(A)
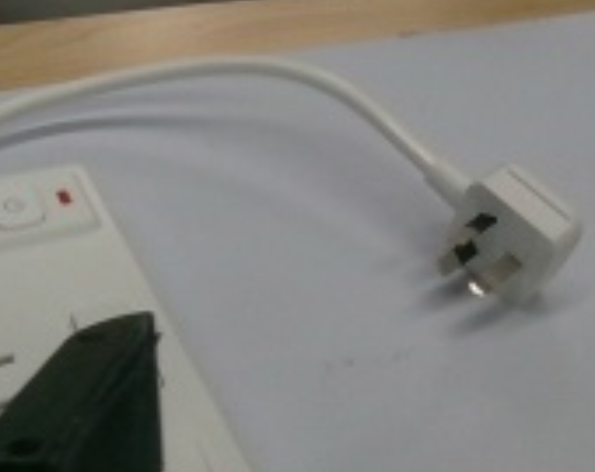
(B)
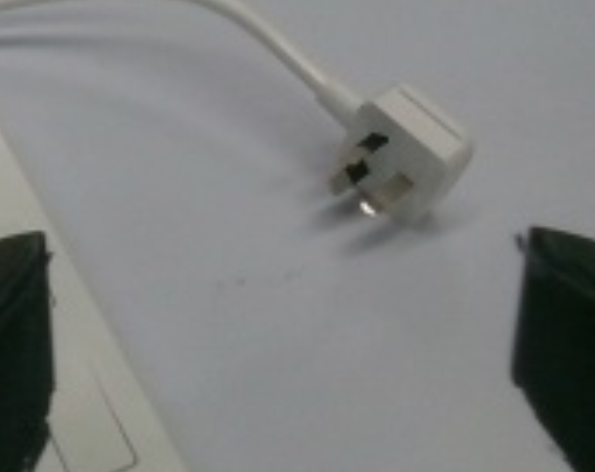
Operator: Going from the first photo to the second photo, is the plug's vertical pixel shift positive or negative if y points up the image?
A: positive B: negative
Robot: A
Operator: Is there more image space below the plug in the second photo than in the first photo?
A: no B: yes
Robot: B
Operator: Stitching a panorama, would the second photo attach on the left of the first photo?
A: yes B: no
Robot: B
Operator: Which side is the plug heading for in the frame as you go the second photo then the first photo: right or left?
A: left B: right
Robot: B
